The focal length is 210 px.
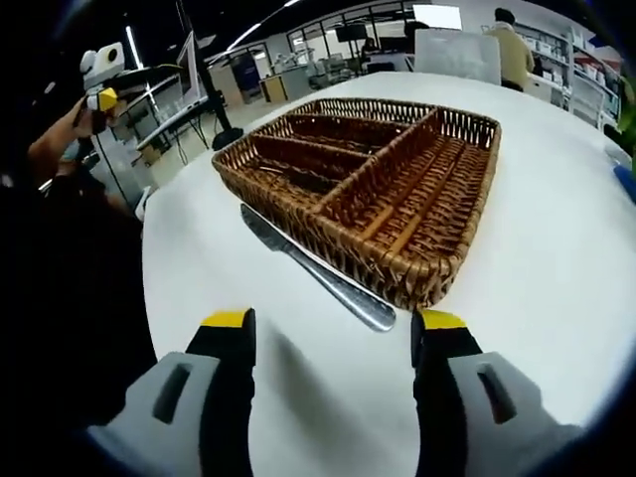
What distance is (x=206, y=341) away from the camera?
6.9cm

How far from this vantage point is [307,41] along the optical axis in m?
4.27

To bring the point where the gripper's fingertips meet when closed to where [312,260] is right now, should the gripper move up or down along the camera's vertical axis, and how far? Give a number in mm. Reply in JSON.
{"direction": "up", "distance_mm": 22}

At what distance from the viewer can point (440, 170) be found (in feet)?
0.68

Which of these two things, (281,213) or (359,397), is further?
(281,213)

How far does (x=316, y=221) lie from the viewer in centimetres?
13.6

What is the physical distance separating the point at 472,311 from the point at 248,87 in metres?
6.84

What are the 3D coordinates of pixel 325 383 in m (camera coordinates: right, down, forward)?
(-0.002, 0.102, 0.104)

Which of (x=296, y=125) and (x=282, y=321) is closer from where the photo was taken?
(x=282, y=321)

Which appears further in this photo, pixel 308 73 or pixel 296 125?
pixel 308 73

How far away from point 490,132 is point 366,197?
20.5 cm

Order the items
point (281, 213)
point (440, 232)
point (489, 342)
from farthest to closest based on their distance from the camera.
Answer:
point (281, 213) → point (440, 232) → point (489, 342)

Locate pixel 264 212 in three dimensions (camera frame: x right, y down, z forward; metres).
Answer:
(-0.068, -0.010, 0.218)

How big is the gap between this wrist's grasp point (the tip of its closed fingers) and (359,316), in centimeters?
1.4

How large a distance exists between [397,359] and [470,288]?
7.2 centimetres

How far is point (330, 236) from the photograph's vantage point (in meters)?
0.13

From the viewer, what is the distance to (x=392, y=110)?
0.30 meters

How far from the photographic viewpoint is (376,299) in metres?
0.14

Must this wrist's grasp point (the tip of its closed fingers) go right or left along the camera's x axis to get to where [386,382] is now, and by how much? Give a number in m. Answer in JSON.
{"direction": "right", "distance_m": 0.023}

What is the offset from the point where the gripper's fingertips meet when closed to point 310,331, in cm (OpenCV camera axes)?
(-2.4, 2.1, 0.4)

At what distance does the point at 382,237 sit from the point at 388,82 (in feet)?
2.36

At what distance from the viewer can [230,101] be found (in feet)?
16.36

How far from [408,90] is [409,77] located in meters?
0.31

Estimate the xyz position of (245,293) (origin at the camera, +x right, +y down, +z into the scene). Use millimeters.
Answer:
(-72, 63, 166)

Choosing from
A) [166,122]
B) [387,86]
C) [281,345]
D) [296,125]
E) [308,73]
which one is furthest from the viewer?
[308,73]

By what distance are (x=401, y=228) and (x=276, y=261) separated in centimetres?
11.3

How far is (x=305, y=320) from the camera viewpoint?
0.14 m
